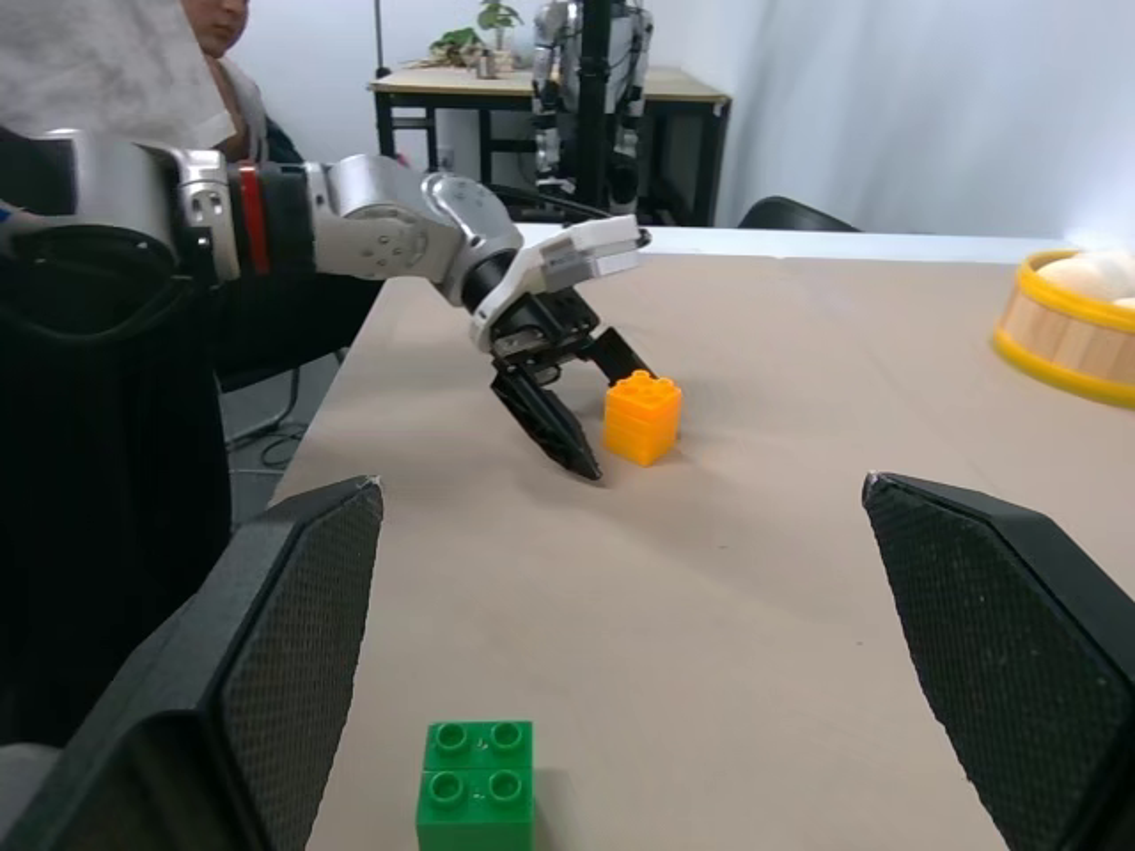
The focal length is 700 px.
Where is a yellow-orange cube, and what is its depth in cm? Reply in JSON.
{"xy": [642, 415], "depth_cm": 36.8}
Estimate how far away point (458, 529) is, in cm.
32.8
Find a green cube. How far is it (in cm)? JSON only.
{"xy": [476, 784], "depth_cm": 18.5}
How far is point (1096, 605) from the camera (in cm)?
6.4
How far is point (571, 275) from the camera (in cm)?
36.2
